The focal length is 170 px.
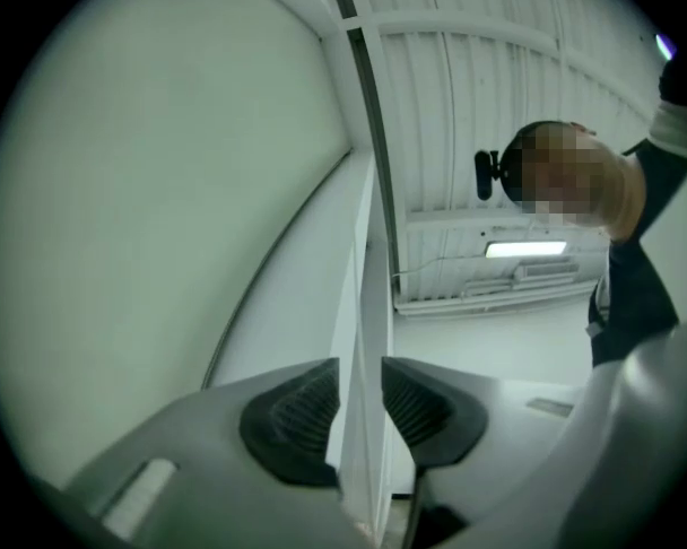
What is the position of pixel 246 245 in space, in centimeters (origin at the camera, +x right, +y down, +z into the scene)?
(-14.7, -4.4, 23.9)

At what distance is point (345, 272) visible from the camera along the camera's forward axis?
250 millimetres

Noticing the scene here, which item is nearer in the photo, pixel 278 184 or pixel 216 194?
pixel 216 194

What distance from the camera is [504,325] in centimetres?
180.7

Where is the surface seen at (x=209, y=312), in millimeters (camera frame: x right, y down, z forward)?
(-161, 45, 175)

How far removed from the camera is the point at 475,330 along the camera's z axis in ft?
6.35

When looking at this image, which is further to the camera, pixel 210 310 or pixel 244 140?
pixel 244 140

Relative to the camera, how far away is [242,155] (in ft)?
0.70

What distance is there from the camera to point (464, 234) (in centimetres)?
154.9

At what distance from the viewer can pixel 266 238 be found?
0.919ft

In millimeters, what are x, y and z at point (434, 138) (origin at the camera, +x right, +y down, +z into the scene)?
(677, -1050, 986)

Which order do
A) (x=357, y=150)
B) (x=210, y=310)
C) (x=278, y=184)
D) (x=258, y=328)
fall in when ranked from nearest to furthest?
1. (x=210, y=310)
2. (x=258, y=328)
3. (x=278, y=184)
4. (x=357, y=150)

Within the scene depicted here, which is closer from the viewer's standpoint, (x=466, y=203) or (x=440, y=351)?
(x=466, y=203)

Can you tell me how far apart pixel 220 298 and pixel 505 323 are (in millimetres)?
3079

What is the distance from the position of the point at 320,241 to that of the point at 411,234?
1.61m

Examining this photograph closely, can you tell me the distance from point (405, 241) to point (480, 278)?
56.22 inches

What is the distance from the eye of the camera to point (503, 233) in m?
1.40

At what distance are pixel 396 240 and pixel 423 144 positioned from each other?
0.90 m

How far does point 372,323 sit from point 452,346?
1686 millimetres

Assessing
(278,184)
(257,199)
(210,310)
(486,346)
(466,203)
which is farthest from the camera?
(486,346)

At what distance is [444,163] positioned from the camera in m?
1.10

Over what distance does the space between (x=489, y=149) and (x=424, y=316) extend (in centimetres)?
212.2

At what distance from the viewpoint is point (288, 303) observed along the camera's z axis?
23.2 centimetres
